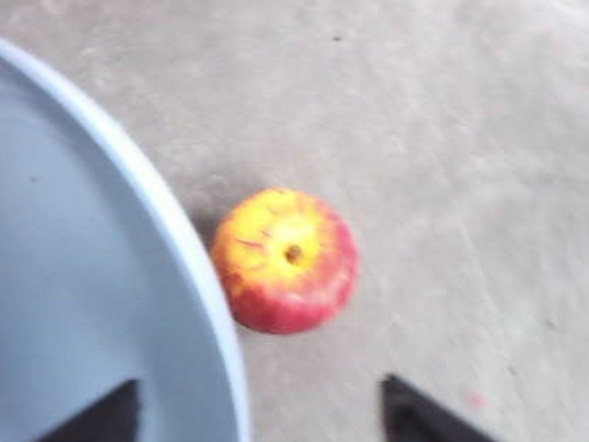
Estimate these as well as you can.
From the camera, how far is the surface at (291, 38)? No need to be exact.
Roughly 47 cm.

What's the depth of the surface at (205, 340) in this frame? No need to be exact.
Roughly 18 cm.

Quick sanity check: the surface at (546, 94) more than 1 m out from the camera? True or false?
False.

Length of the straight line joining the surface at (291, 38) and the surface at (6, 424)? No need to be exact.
Roughly 32 cm.

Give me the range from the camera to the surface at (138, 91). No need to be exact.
Roughly 40 cm.

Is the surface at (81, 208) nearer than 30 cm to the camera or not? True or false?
True.

